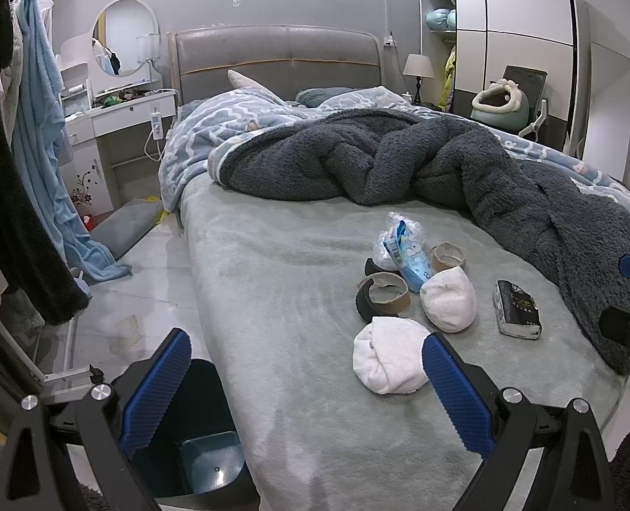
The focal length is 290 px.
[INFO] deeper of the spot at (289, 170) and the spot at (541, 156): The spot at (541, 156)
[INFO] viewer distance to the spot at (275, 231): 431mm
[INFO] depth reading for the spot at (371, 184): 490mm
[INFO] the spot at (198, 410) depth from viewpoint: 480mm
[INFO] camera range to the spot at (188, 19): 1217mm
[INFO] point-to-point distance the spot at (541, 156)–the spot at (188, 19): 2042mm
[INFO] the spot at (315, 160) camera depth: 476mm
